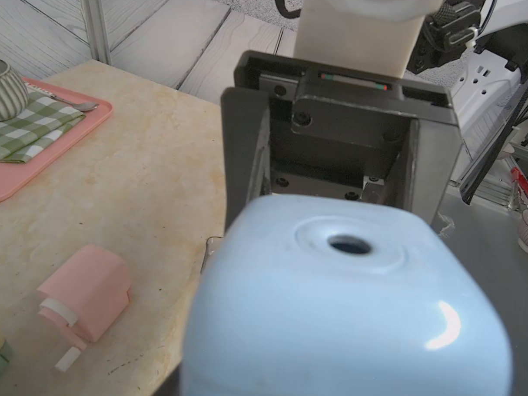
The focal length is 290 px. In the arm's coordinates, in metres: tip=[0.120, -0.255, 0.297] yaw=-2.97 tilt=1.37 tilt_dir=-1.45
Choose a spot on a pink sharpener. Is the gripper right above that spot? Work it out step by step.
Pink sharpener: at (88, 295)
Spot straight below the gripper: below the image
Gap right in the image ≈ -0.163 m
Gap up in the image ≈ 0.116 m
Image right, in the arm's axes = (cos(yaw), sin(yaw)) = (cos(-2.97), sin(-2.97)) = (-0.985, -0.171)
Image up, in the arm's axes = (-sin(yaw), cos(yaw)) = (0.171, -0.985)
Move = gap right × image right + gap up × image up = -0.163 × (-0.985, -0.171) + 0.116 × (0.171, -0.985) = (0.180, -0.086) m
Goal = tip + move = (0.120, -0.255) + (0.180, -0.086) = (0.300, -0.341) m
Distance to move = √(0.180² + (-0.086)²) = 0.199 m
Lined up (within 0.02 m)? 0.199 ≥ 0.02, so no
